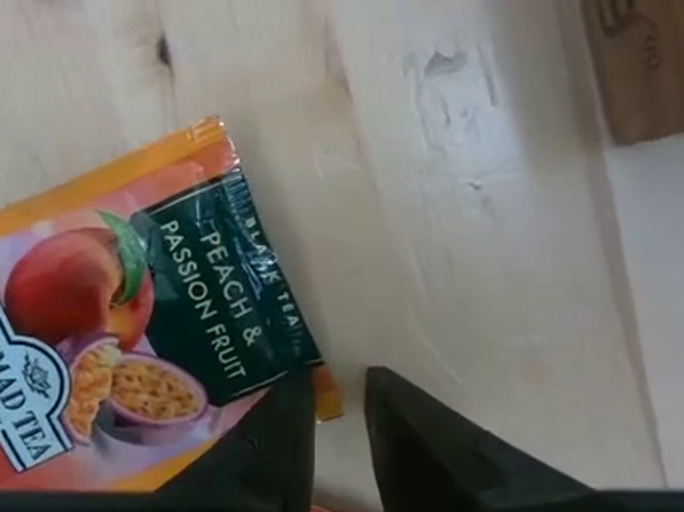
[request] Give the horizontal offset in the image from the fingertips to the orange peach tea sachet seen at x=97, y=347.
[reply] left by 5 cm
[request] In the end effector frame, what up/down move lines me up with the orange peach tea sachet seen at x=97, y=347?
[reply] up by 1 cm
[request] The orange peach tea sachet seen at x=97, y=347 is how far from the camera?
[reply] 10 cm
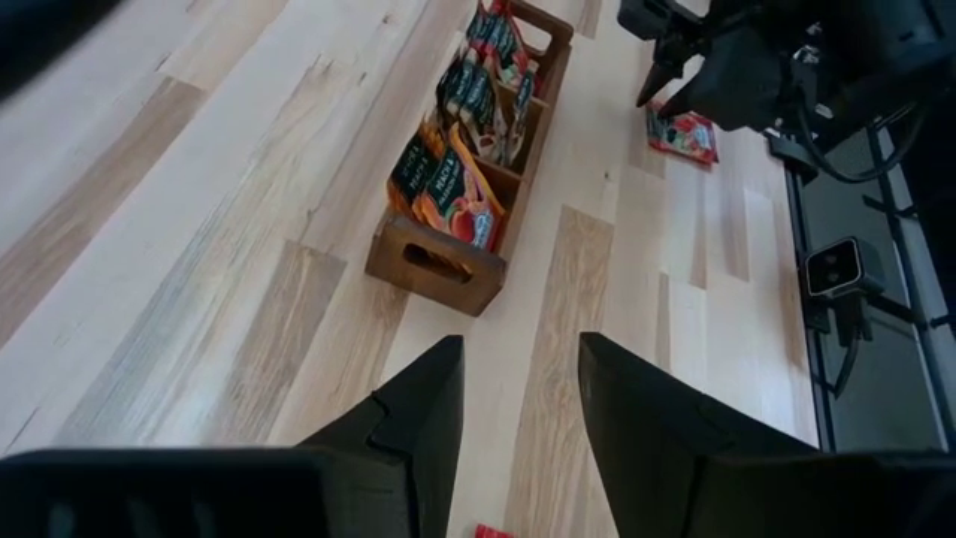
[request] The tray seen at x=510, y=189 is how far from the camera?
[reply] 32 cm
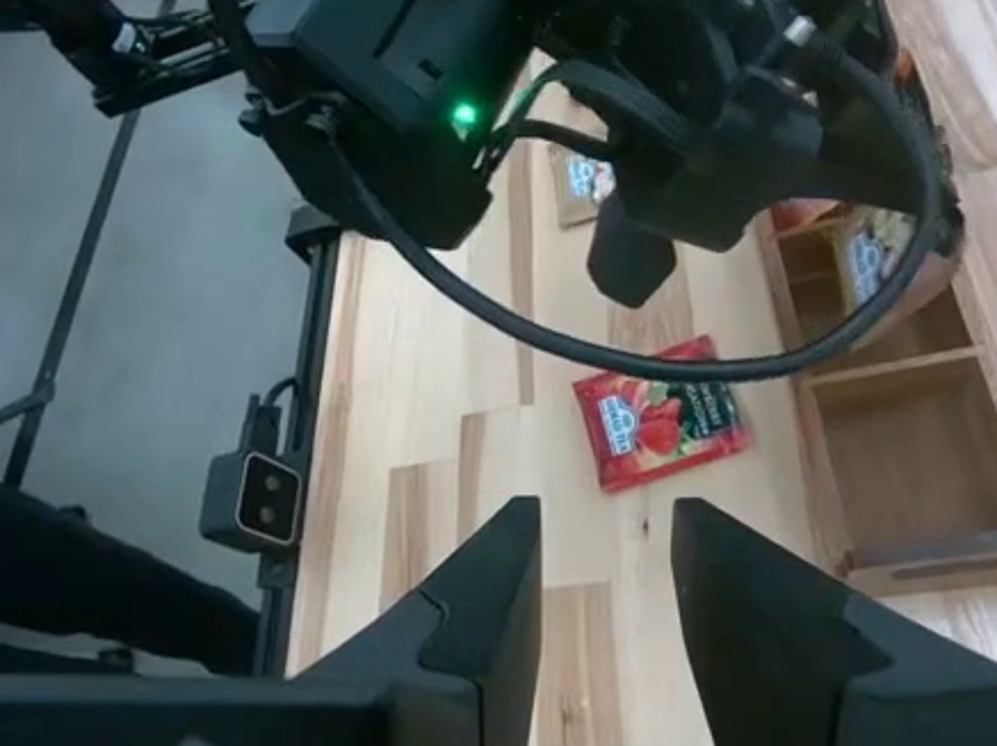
[request] The red sachet seen at x=660, y=418 is how far from the camera?
[reply] 37 cm
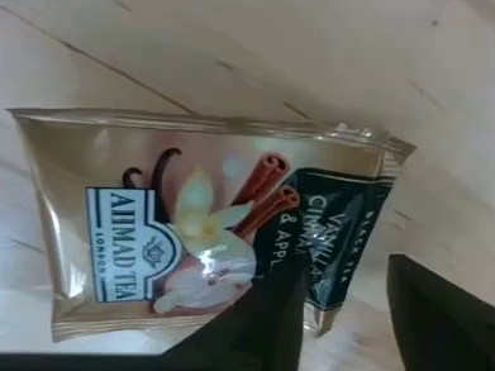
[request] The beige tea sachet seen at x=196, y=220 is how far from the camera?
[reply] 8 cm
